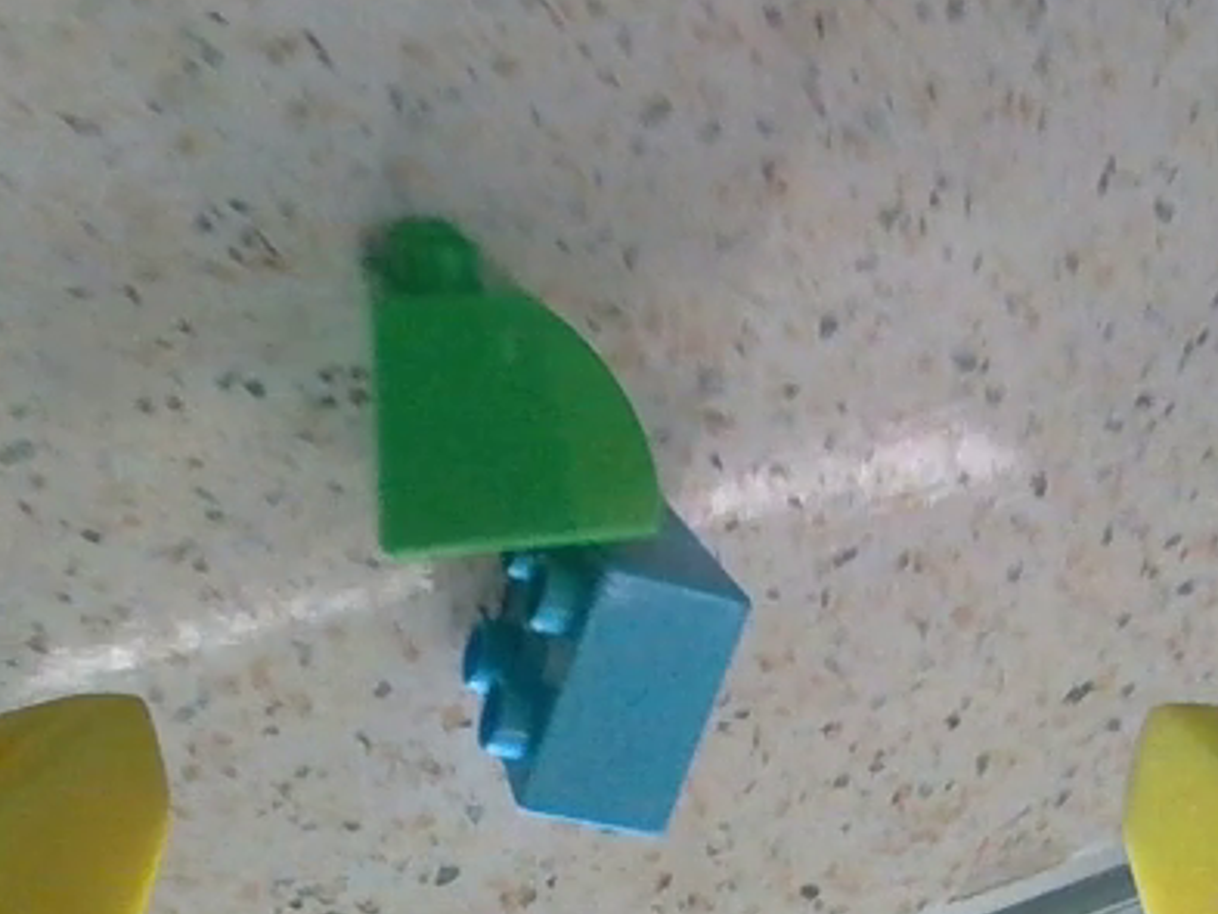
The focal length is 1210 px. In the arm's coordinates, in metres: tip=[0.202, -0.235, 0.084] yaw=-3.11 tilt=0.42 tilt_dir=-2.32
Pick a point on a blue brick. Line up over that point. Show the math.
Blue brick: pixel (618, 673)
Going straight down, the gripper lands at: (533, 572)
Offset right in the image ≈ 0.010 m
Offset up in the image ≈ -0.014 m
Image right, in the arm's axes = (cos(yaw), sin(yaw)) = (cos(-3.11), sin(-3.11)) = (-1.000, -0.032)
Image up, in the arm's axes = (-sin(yaw), cos(yaw)) = (0.032, -1.000)
Move = offset right × image right + offset up × image up = 0.010 × (-1.000, -0.032) + (-0.014) × (0.032, -1.000) = (-0.010, 0.014) m
Goal = tip + move = (0.202, -0.235) + (-0.010, 0.014) = (0.192, -0.221) m
Distance to move = √((-0.010)² + 0.014²) = 0.017 m
Lined up already (within 0.02 m)? 0.017 < 0.02, so yes
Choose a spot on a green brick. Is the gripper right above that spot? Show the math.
Green brick: pixel (503, 391)
Going straight down, the gripper lands at: (533, 572)
Offset right in the image ≈ -0.003 m
Offset up in the image ≈ 0.020 m
Image right, in the arm's axes = (cos(yaw), sin(yaw)) = (cos(-3.11), sin(-3.11)) = (-1.000, -0.032)
Image up, in the arm's axes = (-sin(yaw), cos(yaw)) = (0.032, -1.000)
Move = offset right × image right + offset up × image up = -0.003 × (-1.000, -0.032) + 0.020 × (0.032, -1.000) = (0.004, -0.020) m
Goal = tip + move = (0.202, -0.235) + (0.004, -0.020) = (0.206, -0.255) m
Distance to move = √(0.004² + (-0.020)²) = 0.02040 m
Lined up (within 0.02 m)? 0.02040 ≥ 0.02, so no
